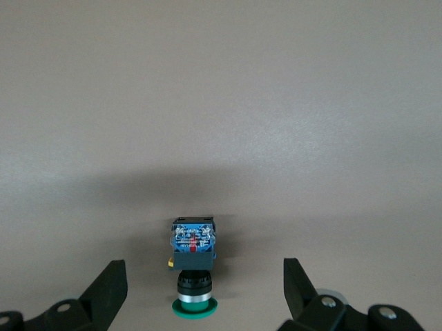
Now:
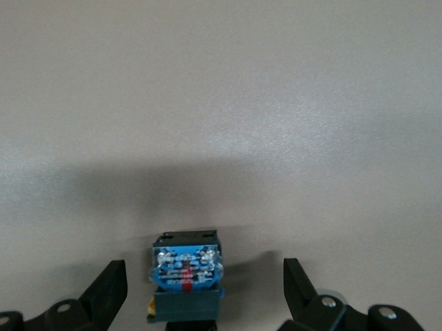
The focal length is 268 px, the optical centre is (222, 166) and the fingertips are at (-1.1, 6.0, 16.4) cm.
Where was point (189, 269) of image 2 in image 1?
[194, 238]
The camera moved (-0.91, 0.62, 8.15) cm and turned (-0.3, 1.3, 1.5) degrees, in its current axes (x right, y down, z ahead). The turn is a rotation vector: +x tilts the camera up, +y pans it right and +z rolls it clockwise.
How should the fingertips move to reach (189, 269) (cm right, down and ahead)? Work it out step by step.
In image 1: (194, 238)
Lens distortion: small
With the camera's turn undone = (194, 238) rotated by (0.3, -1.3, -1.5) degrees = (190, 237)
Shift in y = 237 - 269 = -32 px
Pixels from centre = 237 - 166 = 71 px
Depth = (focal length · move down - pixels from centre · move ahead) / shift = (268 · 0.62 - 71 · 8.15) / (-32) = (166.16 - 578.65) / (-32) = -412.49 / (-32) = 12.9 cm
Right of the camera = (x - centre x) · depth / focal length = (189 - 222) · 12.9 / 268 = -1.6 cm
Down from the camera = (y - centre y) · depth / focal length = (269 - 166) · 12.9 / 268 = 5.0 cm
From the fingertips = (right, down, depth) - fingertips = (-1.6, 5.0, 12.9) - (-1.1, 6.0, 16.4) = (-0.5, -1.0, -3.5) cm
If I closed now, would that point be between the fingertips? maybe
